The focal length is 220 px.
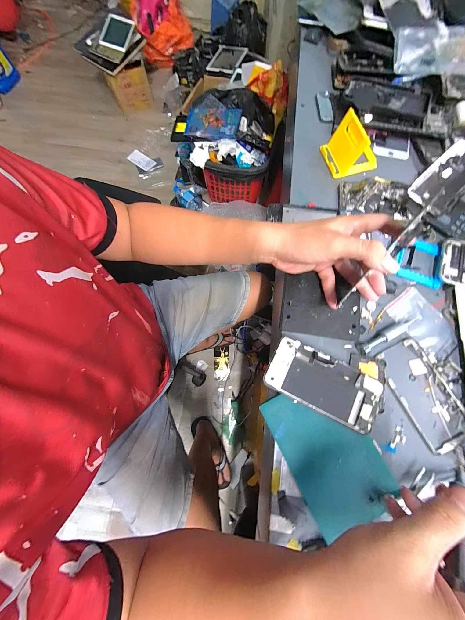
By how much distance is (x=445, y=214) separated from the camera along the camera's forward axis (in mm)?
345

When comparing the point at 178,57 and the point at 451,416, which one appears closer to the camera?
the point at 451,416

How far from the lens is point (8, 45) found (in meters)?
1.474

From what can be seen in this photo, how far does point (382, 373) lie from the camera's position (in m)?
0.305

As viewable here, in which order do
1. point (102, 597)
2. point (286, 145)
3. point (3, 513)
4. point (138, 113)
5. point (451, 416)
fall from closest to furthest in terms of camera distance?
point (3, 513)
point (102, 597)
point (451, 416)
point (286, 145)
point (138, 113)

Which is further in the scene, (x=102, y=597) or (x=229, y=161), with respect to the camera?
(x=229, y=161)

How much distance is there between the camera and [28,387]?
0.189 meters

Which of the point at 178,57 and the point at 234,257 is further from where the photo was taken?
the point at 178,57

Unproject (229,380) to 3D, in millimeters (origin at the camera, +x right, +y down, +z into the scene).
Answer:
(-13, 314, 985)

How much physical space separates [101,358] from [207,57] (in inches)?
71.80

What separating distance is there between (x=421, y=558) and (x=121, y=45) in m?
1.983

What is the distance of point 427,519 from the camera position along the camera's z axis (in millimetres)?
162

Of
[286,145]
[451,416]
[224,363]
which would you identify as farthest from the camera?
[224,363]

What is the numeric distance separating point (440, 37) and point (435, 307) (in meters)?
0.478

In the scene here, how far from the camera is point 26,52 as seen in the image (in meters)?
1.474

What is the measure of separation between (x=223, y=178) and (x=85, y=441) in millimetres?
960

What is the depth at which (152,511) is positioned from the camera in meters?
0.424

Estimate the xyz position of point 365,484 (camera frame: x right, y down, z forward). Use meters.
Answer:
(0.157, 0.207, 0.260)

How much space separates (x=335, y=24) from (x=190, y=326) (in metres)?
0.706

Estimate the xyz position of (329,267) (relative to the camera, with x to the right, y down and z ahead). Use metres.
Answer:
(0.136, -0.060, 0.307)

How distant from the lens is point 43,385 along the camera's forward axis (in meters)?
0.201

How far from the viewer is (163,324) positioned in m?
0.555

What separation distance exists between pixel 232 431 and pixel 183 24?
224.4 centimetres
